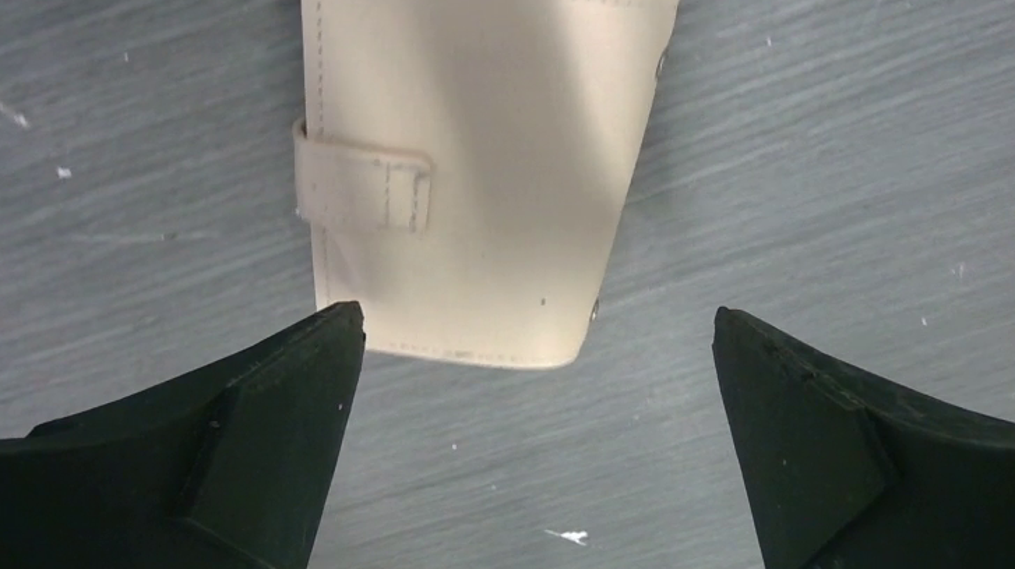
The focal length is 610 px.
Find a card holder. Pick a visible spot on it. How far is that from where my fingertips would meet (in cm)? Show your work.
Where the fingertips would meet: at (534, 314), depth ≈ 14.9 cm
Card holder: at (483, 53), depth ≈ 12.3 cm
Forward = object depth - fingertip depth = 12.3 - 14.9 = -2.6 cm
Right of the fingertips ≈ -1.0 cm
Down from the fingertips ≈ -5.7 cm
Distance = √(forward² + right² + down²) = √((-2.6)² + (-1.0)² + (-5.7)²) = 6.3 cm
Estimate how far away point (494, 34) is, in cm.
12.1
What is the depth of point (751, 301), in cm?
19.9
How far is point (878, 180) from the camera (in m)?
0.18
